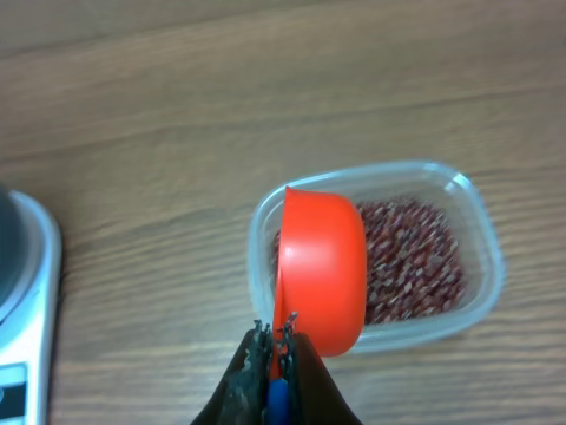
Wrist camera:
Input: For this photo, is the point at (170, 215) or the point at (52, 126) closer to the camera?
Output: The point at (170, 215)
